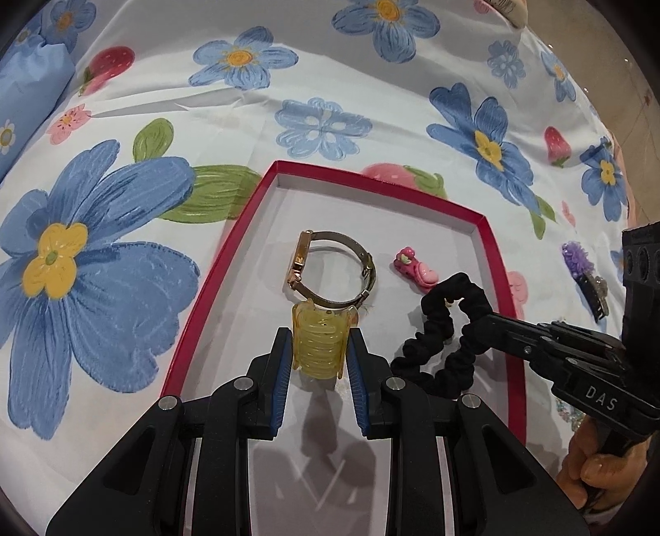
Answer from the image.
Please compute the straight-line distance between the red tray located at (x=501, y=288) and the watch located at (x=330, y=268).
5.7 in.
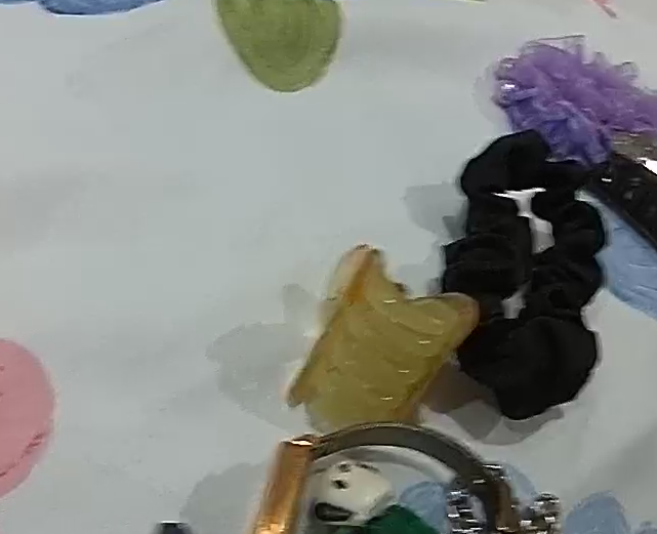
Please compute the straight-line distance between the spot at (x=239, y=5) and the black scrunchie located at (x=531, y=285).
5.8 in.
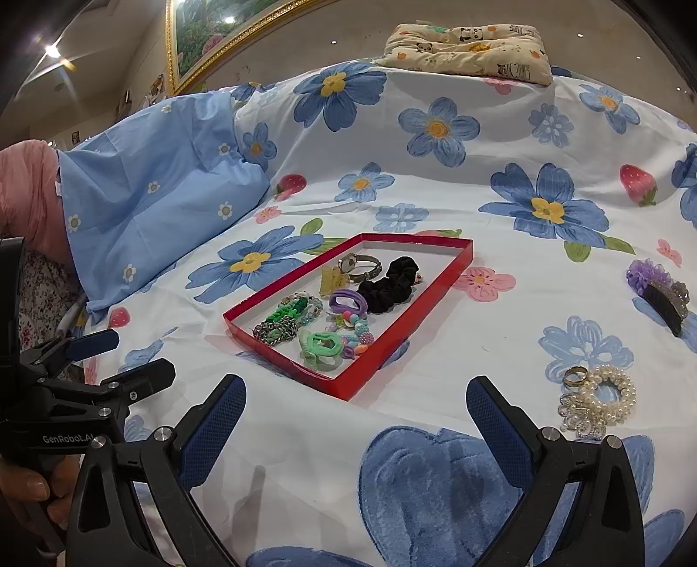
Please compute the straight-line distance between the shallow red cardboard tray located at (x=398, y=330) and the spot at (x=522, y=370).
4.5 in.
